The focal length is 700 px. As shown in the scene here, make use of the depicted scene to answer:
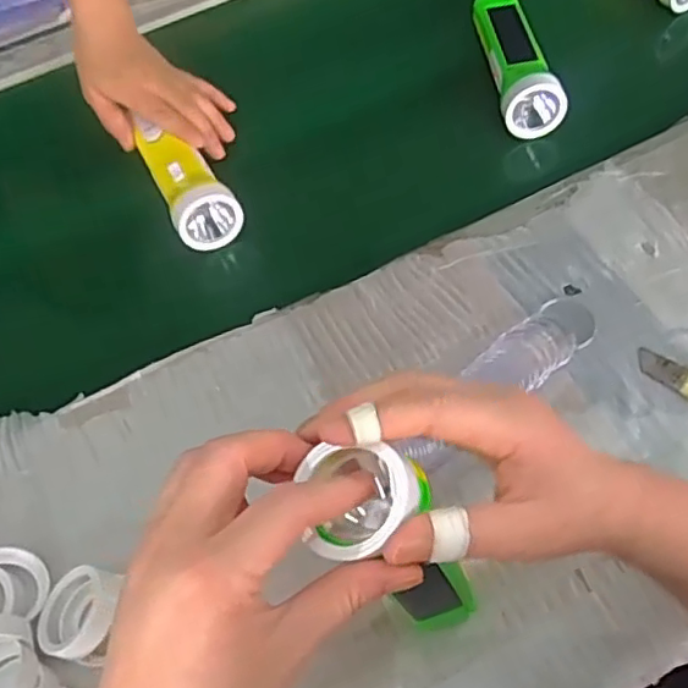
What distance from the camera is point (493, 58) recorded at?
0.60 meters

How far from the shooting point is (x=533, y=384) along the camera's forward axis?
1.556 ft

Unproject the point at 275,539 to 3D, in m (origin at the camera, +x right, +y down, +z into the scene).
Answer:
(-0.024, 0.071, 0.253)

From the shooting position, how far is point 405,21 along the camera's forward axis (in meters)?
0.71

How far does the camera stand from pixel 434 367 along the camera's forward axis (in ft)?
1.63

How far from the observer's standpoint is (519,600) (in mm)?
408

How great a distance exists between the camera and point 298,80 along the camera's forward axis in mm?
725

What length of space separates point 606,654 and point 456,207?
417mm

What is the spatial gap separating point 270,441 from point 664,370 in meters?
0.32

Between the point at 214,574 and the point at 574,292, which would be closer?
the point at 214,574

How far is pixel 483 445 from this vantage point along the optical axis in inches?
11.22

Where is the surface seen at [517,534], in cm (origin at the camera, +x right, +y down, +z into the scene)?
(7.2, 7.9, 28.2)

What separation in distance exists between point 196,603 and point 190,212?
382mm

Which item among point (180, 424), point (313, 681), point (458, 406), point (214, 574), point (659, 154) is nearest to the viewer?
point (214, 574)

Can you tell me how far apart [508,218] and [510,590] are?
29.0 centimetres

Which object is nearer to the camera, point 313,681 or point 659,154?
point 313,681

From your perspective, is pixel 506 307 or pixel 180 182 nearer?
pixel 506 307

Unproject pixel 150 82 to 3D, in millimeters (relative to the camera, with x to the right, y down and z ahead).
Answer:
(-152, -208, 586)

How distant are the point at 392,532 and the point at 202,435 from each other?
25.1cm

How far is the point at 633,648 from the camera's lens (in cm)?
38.5

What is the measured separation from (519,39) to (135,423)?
0.44 meters

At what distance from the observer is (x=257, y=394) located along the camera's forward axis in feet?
1.64

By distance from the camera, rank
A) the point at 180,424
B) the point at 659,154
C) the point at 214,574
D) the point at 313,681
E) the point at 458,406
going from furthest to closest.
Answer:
the point at 659,154
the point at 180,424
the point at 313,681
the point at 458,406
the point at 214,574
